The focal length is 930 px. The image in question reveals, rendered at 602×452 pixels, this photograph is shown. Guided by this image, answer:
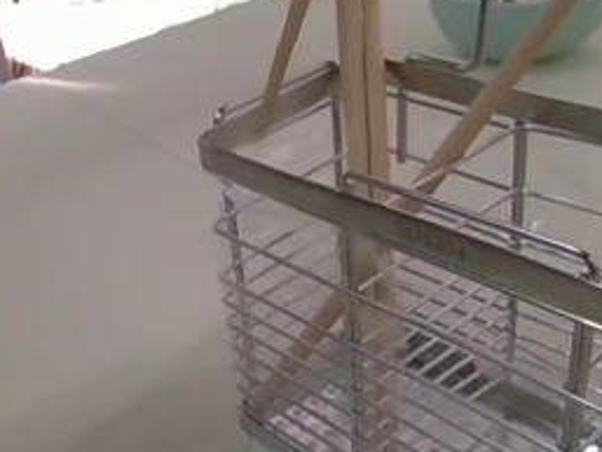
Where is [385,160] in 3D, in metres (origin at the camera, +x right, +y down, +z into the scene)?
(0.030, -0.024, 0.352)

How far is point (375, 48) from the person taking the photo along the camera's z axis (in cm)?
35.1

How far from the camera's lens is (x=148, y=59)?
790 mm

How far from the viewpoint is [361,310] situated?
30.0cm

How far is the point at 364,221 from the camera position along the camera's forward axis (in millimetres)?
261

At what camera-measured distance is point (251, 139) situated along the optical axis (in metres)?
0.322

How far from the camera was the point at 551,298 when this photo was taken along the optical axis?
225 millimetres

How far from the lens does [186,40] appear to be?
817 mm

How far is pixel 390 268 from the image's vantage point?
28.8 cm

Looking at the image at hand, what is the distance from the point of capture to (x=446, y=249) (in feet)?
0.792
